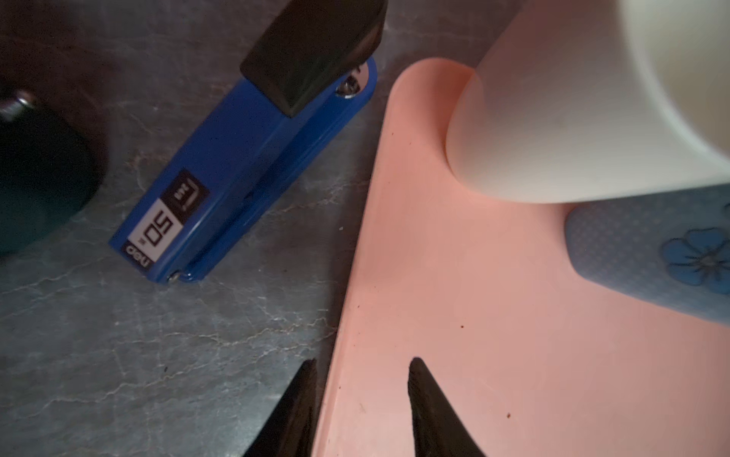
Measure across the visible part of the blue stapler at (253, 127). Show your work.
True size ≈ 4.9 cm
Endpoints: (222, 100), (303, 170)
Size in pixels = sqrt((303 - 222)^2 + (170 - 100)^2) = 107 px
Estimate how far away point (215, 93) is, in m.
0.140
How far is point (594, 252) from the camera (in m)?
0.155
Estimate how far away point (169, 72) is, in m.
0.136
